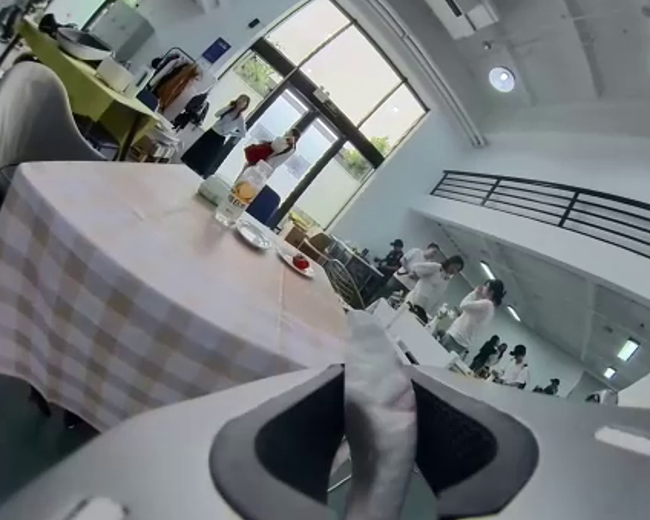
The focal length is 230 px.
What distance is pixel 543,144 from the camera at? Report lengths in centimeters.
Around 282.3 cm.
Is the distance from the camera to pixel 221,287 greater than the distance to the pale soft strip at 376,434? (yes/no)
Yes
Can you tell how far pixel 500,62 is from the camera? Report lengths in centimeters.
265.1 cm, roughly.
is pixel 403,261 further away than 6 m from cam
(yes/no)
No
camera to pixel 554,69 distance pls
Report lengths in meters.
That's 1.928 m.
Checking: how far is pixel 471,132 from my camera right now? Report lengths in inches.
Roughly 164.3 in from the viewpoint.
